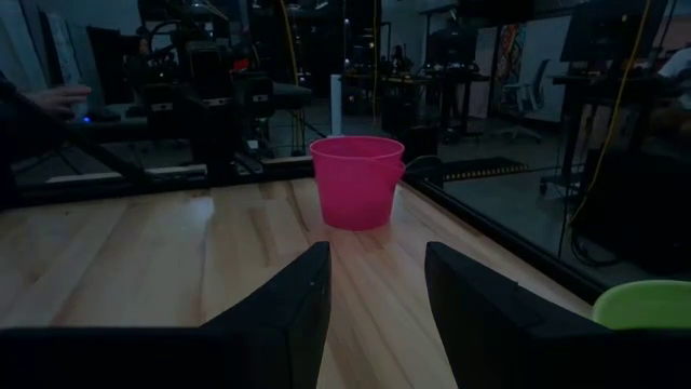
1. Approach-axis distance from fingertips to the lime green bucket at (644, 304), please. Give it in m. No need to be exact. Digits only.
0.07
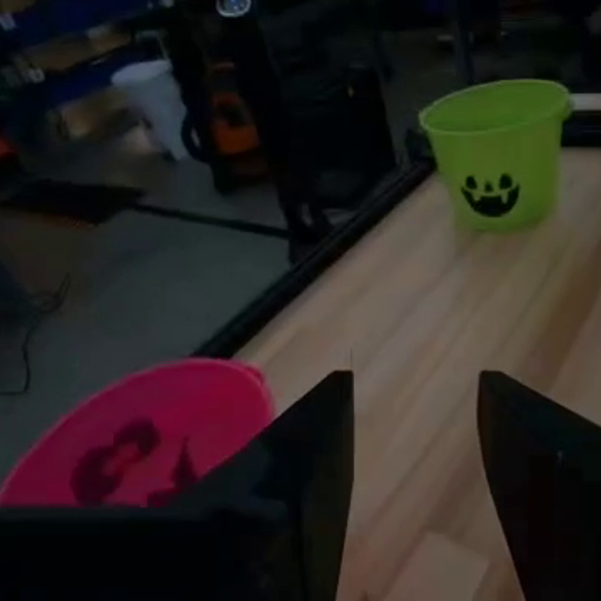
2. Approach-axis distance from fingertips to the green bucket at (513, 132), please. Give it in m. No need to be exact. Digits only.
0.43
